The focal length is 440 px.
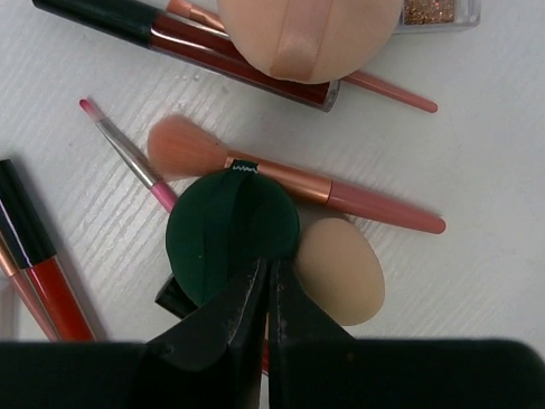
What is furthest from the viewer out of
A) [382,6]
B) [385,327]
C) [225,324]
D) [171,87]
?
[385,327]

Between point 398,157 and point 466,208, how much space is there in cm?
3.6

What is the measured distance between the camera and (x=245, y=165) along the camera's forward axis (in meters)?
0.16

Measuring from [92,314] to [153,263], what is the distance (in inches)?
1.29

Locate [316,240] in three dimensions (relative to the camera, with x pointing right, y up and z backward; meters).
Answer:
(0.015, -0.012, -0.148)

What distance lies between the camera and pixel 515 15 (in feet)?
0.52

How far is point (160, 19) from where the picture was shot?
5.69 inches

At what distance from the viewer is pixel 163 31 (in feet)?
0.47

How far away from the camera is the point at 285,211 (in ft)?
0.48

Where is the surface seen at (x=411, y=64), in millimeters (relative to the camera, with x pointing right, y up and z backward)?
(51, 51, -160)

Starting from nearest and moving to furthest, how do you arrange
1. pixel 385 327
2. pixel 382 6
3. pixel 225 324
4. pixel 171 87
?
1. pixel 225 324
2. pixel 382 6
3. pixel 171 87
4. pixel 385 327

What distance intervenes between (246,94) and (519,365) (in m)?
0.14

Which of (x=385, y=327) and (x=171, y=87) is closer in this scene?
(x=171, y=87)

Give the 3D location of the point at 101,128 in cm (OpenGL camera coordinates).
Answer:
(-6.1, 2.7, -15.9)

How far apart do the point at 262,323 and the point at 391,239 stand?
91mm

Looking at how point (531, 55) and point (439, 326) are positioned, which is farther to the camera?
point (439, 326)

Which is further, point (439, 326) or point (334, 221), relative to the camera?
point (439, 326)

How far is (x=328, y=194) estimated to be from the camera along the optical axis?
16.3 centimetres

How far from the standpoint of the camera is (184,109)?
0.524 ft

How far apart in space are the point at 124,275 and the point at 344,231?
0.09 m

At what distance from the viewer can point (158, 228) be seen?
0.17 meters

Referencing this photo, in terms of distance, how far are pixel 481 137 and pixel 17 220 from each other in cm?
17.5

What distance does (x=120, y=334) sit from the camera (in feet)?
0.58
